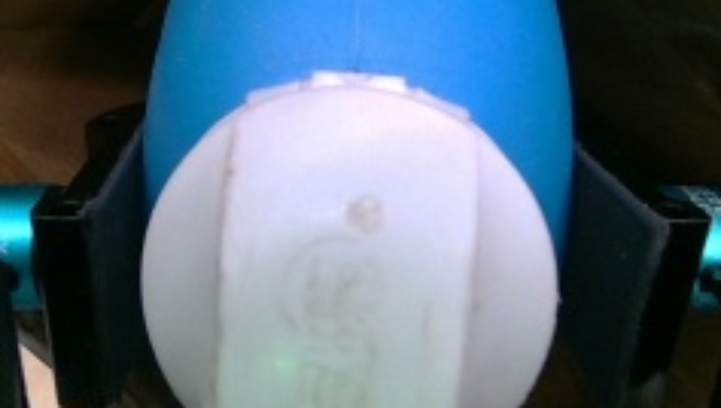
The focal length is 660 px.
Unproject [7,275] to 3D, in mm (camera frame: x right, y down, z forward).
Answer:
(-38, 8, 69)

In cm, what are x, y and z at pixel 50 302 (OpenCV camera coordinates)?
(-3.6, 1.2, 7.5)

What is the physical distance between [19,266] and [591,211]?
0.07m

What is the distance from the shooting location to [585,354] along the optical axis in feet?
0.30

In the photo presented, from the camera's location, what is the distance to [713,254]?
82mm

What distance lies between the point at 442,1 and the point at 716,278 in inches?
1.77

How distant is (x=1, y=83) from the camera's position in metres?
0.12

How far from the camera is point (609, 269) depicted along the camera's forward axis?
3.39 inches

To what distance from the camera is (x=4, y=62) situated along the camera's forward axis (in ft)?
0.42

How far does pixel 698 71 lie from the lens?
10.4cm

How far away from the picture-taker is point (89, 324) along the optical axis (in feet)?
0.25

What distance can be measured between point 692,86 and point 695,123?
12 mm

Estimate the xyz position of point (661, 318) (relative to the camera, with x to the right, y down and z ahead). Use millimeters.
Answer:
(34, 13, 82)

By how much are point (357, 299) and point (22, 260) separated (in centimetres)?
4.2

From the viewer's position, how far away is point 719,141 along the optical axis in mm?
117

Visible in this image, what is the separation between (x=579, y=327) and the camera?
94 mm
